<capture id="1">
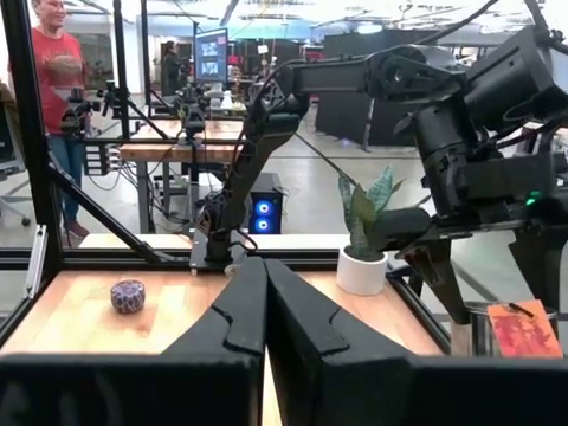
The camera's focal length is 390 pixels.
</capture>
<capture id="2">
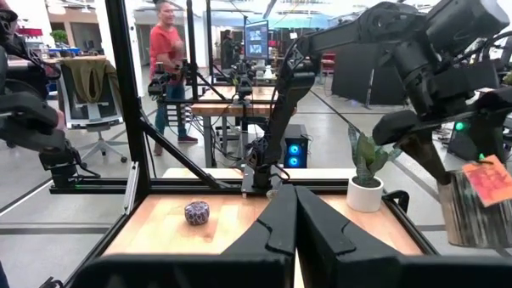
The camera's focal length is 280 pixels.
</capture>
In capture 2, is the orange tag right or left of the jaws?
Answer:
right
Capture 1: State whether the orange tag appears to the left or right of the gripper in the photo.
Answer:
right
